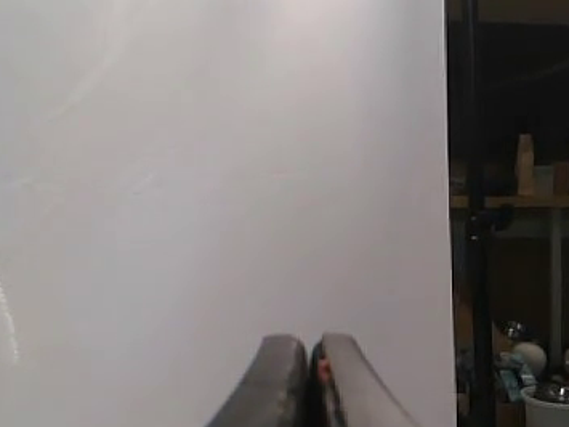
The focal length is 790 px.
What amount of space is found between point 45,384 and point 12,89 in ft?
0.843

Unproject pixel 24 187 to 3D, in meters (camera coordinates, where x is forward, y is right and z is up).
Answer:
(0.672, -0.219, 0.022)

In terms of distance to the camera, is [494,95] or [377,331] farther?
[494,95]

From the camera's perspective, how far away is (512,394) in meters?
3.166

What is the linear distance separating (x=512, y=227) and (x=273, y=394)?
11.595 feet

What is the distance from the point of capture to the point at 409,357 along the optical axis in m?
0.720

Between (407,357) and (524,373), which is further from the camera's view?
(524,373)

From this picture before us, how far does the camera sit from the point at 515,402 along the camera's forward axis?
3087mm

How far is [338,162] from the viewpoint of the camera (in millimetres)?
709

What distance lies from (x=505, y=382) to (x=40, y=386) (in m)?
2.844

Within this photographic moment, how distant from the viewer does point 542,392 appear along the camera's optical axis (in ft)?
10.391

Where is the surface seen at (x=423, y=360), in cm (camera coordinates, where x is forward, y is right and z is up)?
(72.0, 12.7, -13.4)

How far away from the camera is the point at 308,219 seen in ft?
2.330

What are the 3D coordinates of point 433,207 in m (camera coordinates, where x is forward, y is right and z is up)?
(0.715, 0.135, 0.005)

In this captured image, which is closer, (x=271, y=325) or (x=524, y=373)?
(x=271, y=325)

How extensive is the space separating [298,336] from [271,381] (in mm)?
626

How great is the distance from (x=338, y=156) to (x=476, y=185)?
13.8cm

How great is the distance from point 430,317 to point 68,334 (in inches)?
12.72

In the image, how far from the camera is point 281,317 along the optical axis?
28.18 inches

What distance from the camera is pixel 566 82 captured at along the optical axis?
3468mm

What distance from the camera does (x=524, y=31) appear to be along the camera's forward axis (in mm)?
3436
